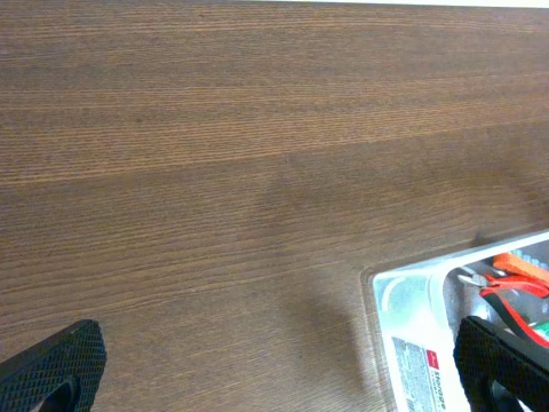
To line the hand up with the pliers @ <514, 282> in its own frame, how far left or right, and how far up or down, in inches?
You'd move 9.1 inches right and 6.2 inches down.
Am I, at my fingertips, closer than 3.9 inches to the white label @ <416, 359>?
No.
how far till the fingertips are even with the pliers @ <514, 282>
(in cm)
It's 22.8 centimetres.
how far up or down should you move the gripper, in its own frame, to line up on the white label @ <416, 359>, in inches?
It's 6.1 inches down in the gripper's frame.
